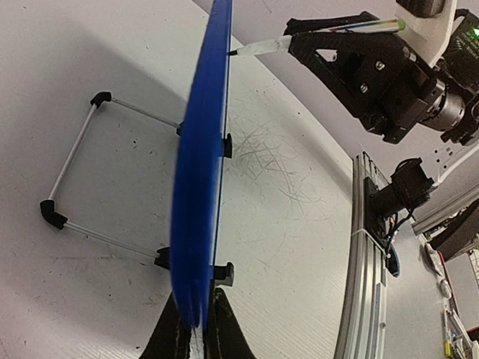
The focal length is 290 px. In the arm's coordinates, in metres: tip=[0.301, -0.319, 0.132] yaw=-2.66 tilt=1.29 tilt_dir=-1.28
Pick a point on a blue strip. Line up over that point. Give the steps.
Blue strip: pixel (198, 177)
Going straight down, the gripper lands at: (101, 332)
Error right in the picture ≈ -0.036 m (as if seen from straight overhead; perspective puts the point's pixel right of the landing spot)
Error up in the picture ≈ 0.003 m
Picture right, in the arm's axes = (cos(yaw), sin(yaw)) = (cos(-2.66), sin(-2.66)) = (-0.886, -0.463)
Picture up, in the arm's axes = (-sin(yaw), cos(yaw)) = (0.463, -0.886)
Move = error right * picture right + error up * picture up = -0.036 * (-0.886, -0.463) + 0.003 * (0.463, -0.886) = (0.033, 0.014) m
Target = tip + move = (0.301, -0.319) + (0.033, 0.014) = (0.334, -0.305) m
Distance to move = sqrt(0.033^2 + 0.014^2) = 0.036 m
Already lined up (within 0.02 m)? 0.036 >= 0.02, so no
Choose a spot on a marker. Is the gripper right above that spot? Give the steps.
Marker: pixel (396, 25)
Going straight down, the gripper lands at: (101, 332)
Error right in the picture ≈ 0.089 m
Error up in the picture ≈ 0.150 m
Picture right, in the arm's axes = (cos(yaw), sin(yaw)) = (cos(-2.66), sin(-2.66)) = (-0.886, -0.463)
Picture up, in the arm's axes = (-sin(yaw), cos(yaw)) = (0.463, -0.886)
Move = error right * picture right + error up * picture up = 0.089 * (-0.886, -0.463) + 0.150 * (0.463, -0.886) = (-0.009, -0.174) m
Target = tip + move = (0.301, -0.319) + (-0.009, -0.174) = (0.292, -0.493) m
Distance to move = sqrt((-0.009)^2 + (-0.174)^2) = 0.174 m
Lined up (within 0.02 m)? 0.174 >= 0.02, so no
